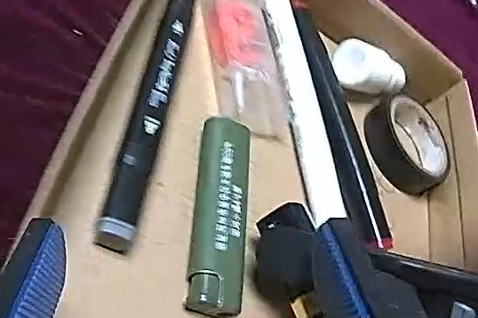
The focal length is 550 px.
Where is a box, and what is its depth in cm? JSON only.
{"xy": [93, 105], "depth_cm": 17.2}
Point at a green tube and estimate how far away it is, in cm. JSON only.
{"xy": [219, 215], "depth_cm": 19.1}
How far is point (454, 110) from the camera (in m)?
0.307
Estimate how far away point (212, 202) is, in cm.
19.4
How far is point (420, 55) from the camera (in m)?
0.311
